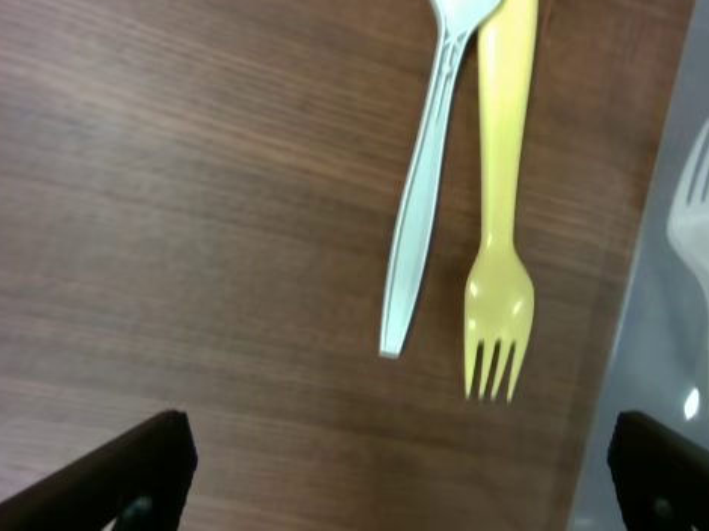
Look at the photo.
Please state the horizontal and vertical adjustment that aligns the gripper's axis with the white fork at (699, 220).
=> 0.118 m to the right / 0.001 m up.
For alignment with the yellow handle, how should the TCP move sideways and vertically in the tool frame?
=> 0.037 m to the right / 0.069 m up.
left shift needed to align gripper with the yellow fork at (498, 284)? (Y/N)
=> N.
